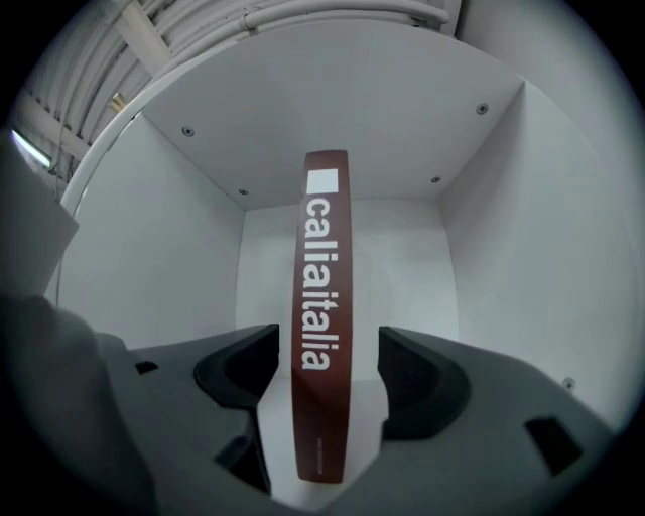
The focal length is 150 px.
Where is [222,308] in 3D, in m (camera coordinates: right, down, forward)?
(-0.162, 0.084, 0.209)

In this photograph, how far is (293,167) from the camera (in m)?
0.182

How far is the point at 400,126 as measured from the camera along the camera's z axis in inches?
4.69

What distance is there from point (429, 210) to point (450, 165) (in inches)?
3.15

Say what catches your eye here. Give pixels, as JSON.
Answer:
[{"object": "white painted shelf cubby", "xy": [172, 242]}, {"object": "slim dark-red book", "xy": [324, 252]}]

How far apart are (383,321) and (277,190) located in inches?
10.14

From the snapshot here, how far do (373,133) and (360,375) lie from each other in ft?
1.039

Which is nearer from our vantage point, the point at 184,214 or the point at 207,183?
the point at 184,214

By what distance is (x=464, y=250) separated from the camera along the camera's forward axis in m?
0.180

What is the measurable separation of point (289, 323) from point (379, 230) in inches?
7.79

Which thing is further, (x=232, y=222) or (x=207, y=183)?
(x=232, y=222)

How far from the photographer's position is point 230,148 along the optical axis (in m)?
0.138

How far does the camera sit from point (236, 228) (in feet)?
0.833

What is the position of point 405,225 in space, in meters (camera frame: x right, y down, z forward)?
(0.130, -0.049, 0.224)

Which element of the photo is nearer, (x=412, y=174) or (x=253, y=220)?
(x=412, y=174)

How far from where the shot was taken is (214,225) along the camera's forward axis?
203 mm

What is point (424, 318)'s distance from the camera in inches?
7.72

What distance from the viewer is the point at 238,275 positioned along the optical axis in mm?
243
